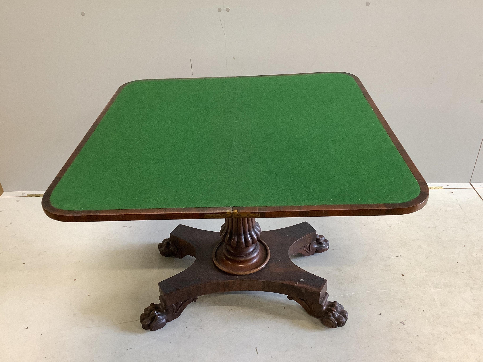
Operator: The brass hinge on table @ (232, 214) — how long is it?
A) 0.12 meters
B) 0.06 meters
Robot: A) 0.12 meters
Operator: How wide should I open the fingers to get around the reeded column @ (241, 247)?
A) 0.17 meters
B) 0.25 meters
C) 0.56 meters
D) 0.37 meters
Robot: A) 0.17 meters
